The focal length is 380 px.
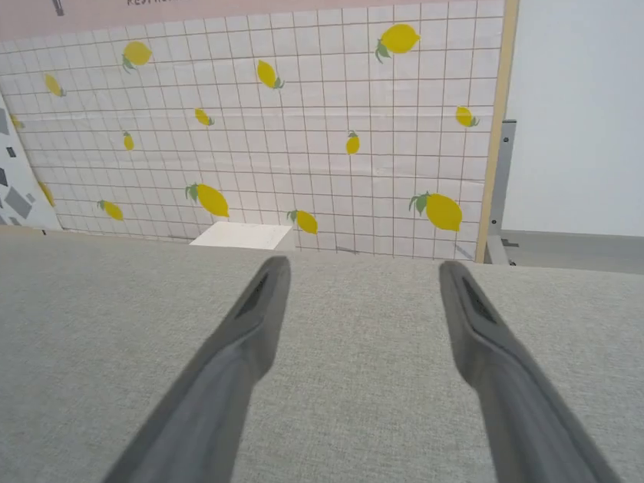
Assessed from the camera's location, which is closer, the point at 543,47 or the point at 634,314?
the point at 634,314

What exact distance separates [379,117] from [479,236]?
333mm

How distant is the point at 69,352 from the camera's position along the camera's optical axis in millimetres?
283

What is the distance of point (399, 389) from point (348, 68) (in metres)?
0.652

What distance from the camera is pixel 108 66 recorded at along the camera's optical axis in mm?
872

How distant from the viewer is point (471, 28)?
62.7 cm

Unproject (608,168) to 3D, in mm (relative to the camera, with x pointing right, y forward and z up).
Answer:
(664, 814, 169)

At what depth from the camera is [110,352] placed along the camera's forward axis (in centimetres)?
27.8

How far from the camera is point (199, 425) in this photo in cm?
6.3

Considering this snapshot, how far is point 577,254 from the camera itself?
91.1 cm

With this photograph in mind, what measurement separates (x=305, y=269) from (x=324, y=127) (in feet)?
1.659

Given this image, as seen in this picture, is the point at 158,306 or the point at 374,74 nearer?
the point at 158,306

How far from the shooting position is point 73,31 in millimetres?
855

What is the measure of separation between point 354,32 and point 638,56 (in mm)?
585

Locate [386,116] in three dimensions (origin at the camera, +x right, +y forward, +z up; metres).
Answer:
(0.130, 0.741, 0.250)

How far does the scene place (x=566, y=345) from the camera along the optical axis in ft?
0.818

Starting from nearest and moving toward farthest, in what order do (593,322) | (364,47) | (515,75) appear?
(593,322)
(364,47)
(515,75)
